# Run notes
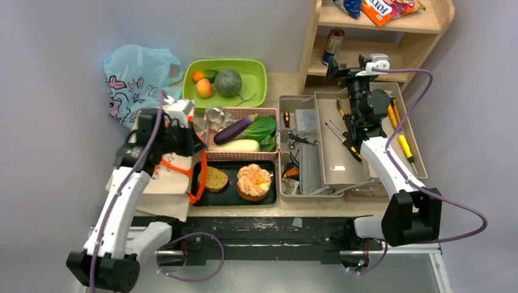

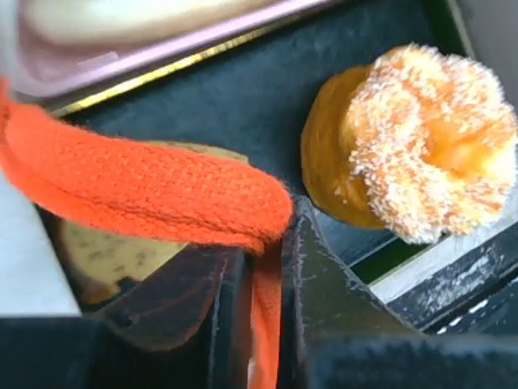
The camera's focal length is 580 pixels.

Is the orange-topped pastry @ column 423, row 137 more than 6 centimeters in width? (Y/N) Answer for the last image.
Y
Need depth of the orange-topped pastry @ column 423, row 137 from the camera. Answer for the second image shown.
About 34.4 centimeters
